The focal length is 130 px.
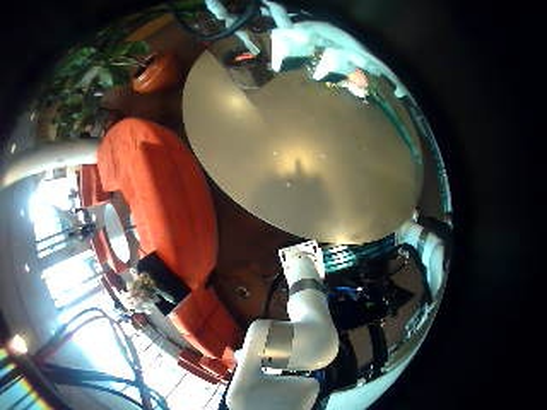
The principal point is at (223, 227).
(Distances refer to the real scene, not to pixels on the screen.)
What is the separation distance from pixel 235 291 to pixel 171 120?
2172 millimetres

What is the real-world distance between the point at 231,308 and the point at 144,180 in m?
1.70

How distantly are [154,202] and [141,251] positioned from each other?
3.303 feet

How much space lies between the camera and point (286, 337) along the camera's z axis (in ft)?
0.46

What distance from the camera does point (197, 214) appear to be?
2.880ft

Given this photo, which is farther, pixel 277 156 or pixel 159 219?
pixel 159 219

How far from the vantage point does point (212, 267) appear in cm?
126.0

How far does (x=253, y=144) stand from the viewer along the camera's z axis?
0.917 feet

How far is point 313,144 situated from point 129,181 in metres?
1.46

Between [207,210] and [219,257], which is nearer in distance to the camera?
[207,210]

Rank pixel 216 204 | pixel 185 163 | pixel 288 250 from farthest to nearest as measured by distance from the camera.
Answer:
1. pixel 216 204
2. pixel 185 163
3. pixel 288 250

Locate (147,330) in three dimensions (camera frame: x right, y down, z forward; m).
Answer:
(-2.517, 3.468, 3.098)

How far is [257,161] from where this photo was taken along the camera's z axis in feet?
0.95

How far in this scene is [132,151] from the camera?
0.93 m

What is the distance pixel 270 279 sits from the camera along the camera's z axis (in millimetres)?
1170

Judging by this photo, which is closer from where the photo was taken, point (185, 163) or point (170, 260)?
point (170, 260)

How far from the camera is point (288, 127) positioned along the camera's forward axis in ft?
0.76

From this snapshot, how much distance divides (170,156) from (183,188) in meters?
0.26

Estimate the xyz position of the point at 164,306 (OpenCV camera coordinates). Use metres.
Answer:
(-0.422, 0.578, 0.784)

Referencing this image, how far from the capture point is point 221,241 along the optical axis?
50.20 inches

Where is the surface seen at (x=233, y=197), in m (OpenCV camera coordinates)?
(0.028, -0.082, 0.344)

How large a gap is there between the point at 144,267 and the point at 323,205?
919mm

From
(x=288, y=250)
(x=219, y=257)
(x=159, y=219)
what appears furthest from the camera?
(x=219, y=257)
